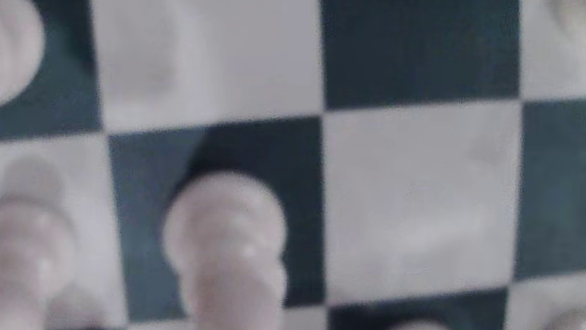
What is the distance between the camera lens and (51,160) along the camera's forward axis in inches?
6.05

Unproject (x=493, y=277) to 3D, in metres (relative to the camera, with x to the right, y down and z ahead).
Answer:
(0.040, 0.022, 0.175)

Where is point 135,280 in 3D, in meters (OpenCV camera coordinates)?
(-0.028, 0.021, 0.163)

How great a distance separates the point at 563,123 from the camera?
0.17 m

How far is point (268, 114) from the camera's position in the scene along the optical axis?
0.16 m

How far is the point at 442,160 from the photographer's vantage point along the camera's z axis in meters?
0.17

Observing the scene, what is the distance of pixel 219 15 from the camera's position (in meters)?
0.15

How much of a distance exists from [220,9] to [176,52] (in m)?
0.01

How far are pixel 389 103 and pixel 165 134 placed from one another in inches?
1.55

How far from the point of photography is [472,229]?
0.17m

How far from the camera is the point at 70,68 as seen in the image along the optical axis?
0.490 feet

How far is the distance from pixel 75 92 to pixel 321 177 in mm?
45

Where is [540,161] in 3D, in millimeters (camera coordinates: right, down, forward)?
(48, -1, 168)

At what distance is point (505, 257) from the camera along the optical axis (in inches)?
6.85

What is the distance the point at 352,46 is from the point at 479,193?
38 millimetres

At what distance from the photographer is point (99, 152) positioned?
0.507ft

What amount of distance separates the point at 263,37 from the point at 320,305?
52 millimetres

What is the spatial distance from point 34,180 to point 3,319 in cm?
3.1
